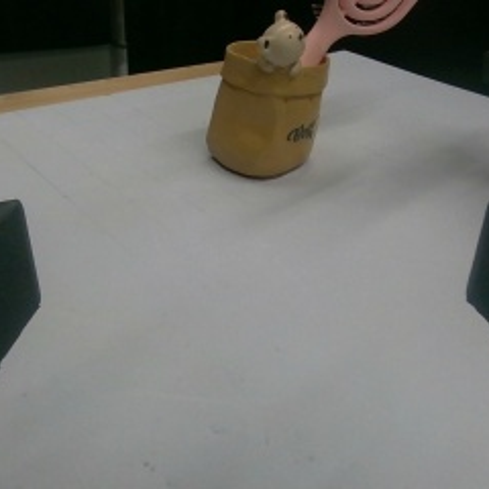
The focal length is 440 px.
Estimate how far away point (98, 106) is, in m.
0.407
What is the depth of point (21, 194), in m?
0.274
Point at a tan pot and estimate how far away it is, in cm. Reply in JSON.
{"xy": [261, 131], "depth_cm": 29.8}
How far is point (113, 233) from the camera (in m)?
0.251
